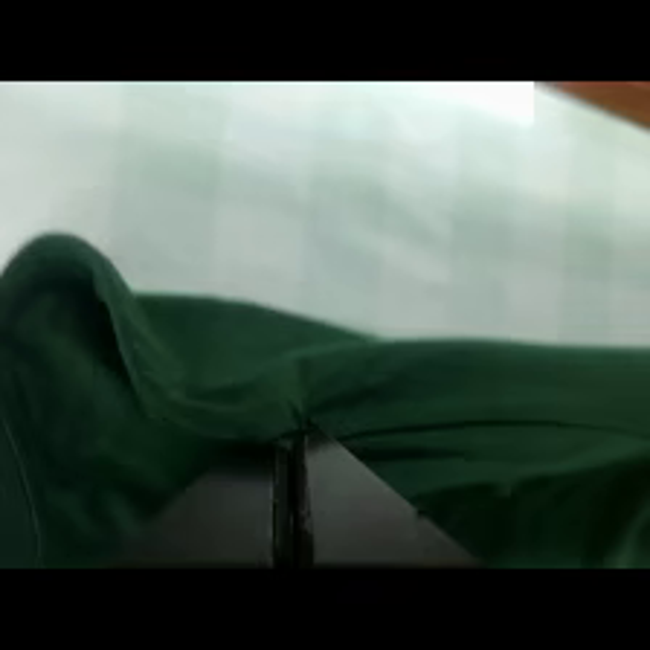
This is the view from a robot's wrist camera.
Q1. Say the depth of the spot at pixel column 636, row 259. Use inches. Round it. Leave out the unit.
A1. 15

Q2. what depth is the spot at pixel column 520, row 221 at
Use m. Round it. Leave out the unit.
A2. 0.33

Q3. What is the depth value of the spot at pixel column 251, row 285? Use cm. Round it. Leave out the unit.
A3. 26

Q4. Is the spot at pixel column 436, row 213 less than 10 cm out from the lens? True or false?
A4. false

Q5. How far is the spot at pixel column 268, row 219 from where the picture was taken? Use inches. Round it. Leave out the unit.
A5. 10

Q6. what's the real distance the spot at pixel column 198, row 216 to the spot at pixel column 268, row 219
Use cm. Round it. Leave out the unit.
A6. 3

